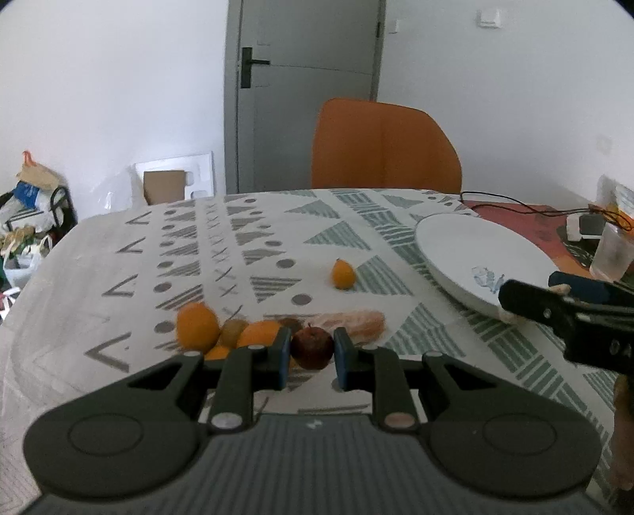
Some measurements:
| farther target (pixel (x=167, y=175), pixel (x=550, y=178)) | pixel (x=167, y=175) |
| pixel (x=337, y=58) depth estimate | 1.4 meters |
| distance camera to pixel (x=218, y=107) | 1.4 meters |
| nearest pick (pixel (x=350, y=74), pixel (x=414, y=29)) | pixel (x=414, y=29) |
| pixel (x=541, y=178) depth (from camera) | 0.7 meters |
